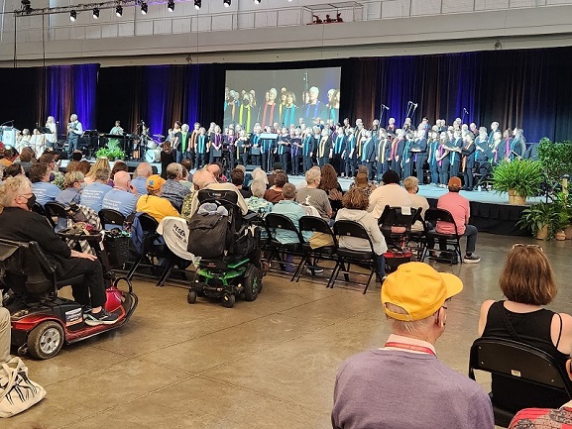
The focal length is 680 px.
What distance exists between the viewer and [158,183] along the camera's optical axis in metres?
6.91

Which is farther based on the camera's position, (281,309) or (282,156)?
(282,156)

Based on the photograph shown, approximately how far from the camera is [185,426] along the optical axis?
3452 millimetres

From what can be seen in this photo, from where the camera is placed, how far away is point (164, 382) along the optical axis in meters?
4.05

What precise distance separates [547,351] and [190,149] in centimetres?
1802

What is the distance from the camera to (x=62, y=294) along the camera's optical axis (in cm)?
620

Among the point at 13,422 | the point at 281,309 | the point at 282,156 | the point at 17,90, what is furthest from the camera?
the point at 17,90

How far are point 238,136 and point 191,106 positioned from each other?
3552mm

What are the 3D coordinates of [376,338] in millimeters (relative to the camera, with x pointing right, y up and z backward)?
(683, -939, -5192)

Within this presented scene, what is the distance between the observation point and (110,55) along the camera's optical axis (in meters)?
23.2

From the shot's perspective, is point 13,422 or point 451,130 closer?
point 13,422

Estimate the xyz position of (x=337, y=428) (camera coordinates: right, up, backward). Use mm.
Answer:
(147, -612, -1959)

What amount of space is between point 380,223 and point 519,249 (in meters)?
4.77

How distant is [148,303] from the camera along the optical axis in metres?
5.98

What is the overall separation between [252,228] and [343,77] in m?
13.8

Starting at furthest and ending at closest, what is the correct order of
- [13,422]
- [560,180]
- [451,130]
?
[451,130]
[560,180]
[13,422]

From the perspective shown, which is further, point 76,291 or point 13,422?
point 76,291

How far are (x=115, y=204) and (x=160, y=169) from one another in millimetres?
12594

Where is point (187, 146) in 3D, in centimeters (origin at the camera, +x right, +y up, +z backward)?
(-291, 203, -2029)

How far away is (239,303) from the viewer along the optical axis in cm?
610

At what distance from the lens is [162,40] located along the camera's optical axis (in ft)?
71.6

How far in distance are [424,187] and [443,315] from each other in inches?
557

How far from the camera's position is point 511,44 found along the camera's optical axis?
1654cm
